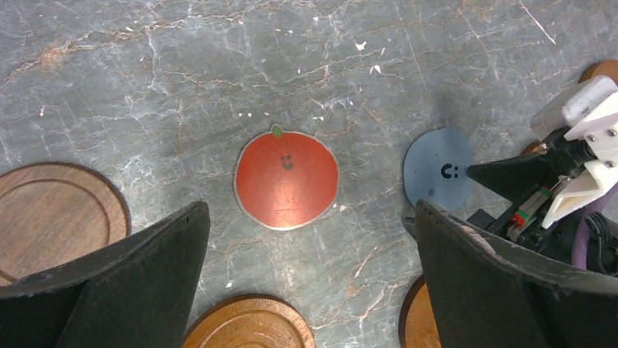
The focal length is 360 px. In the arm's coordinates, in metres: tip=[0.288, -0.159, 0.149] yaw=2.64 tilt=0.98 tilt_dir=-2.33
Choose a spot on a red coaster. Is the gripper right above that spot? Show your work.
Red coaster: pixel (286, 179)
Where the gripper would land: (249, 196)
Gap right in the image: about 0.030 m
Gap up in the image: about 0.013 m
Image right, in the arm's axes = (cos(yaw), sin(yaw)) = (cos(2.64), sin(2.64)) = (-0.877, 0.481)
Image up, in the arm's axes = (-sin(yaw), cos(yaw)) = (-0.481, -0.877)
Move = gap right * image right + gap up * image up = 0.030 * (-0.877, 0.481) + 0.013 * (-0.481, -0.877) = (-0.033, 0.003) m
Target = tip + move = (0.288, -0.159) + (-0.033, 0.003) = (0.255, -0.156) m
Distance to move = sqrt((-0.033)^2 + 0.003^2) = 0.033 m
Lined up (within 0.02 m)? 0.033 >= 0.02, so no
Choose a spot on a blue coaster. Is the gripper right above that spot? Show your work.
Blue coaster: pixel (439, 159)
Where the gripper would land: (249, 196)
Gap right in the image: about 0.184 m
Gap up in the image: about 0.032 m
Image right, in the arm's axes = (cos(yaw), sin(yaw)) = (cos(2.64), sin(2.64)) = (-0.877, 0.481)
Image up, in the arm's axes = (-sin(yaw), cos(yaw)) = (-0.481, -0.877)
Move = gap right * image right + gap up * image up = 0.184 * (-0.877, 0.481) + 0.032 * (-0.481, -0.877) = (-0.177, 0.060) m
Target = tip + move = (0.288, -0.159) + (-0.177, 0.060) = (0.111, -0.099) m
Distance to move = sqrt((-0.177)^2 + 0.060^2) = 0.187 m
Lined up (within 0.02 m)? 0.187 >= 0.02, so no
